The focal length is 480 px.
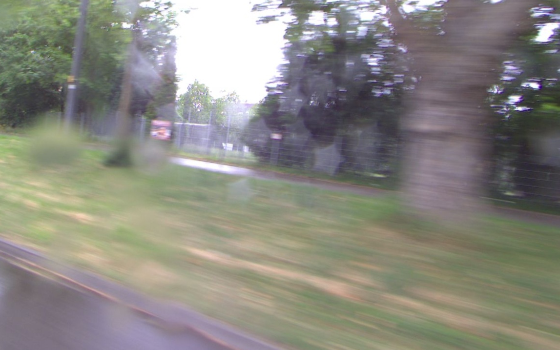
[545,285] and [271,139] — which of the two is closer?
[545,285]

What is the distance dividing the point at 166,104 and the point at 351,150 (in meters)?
10.2

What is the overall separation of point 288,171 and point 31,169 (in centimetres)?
930

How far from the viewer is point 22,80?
2714 centimetres

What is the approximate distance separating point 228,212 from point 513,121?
1022 centimetres

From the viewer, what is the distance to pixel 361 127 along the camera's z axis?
55.8 ft

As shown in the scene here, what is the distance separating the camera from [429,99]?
20.9 ft

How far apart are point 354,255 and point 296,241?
0.82m

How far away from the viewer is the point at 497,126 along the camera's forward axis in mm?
14548

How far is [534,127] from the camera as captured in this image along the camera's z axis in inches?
561

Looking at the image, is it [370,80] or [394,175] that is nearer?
[394,175]

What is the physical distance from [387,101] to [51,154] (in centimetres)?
1157

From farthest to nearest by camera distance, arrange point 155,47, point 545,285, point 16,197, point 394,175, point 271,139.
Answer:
point 155,47
point 271,139
point 394,175
point 16,197
point 545,285

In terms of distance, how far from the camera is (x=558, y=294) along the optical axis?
5.37m

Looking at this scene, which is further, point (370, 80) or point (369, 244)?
point (370, 80)

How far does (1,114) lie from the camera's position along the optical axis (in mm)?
29089

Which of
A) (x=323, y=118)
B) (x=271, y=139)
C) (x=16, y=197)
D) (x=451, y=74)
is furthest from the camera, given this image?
(x=271, y=139)

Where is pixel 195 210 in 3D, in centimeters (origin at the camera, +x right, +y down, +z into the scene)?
(-140, 57, 788)

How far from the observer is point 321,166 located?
694 inches

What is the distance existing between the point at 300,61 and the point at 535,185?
810 centimetres

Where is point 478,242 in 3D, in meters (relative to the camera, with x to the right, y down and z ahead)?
(2.26, 0.74, 6.00)

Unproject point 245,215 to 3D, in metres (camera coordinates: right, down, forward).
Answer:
(-0.56, 0.62, 7.67)

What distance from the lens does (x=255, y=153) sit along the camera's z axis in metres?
19.0
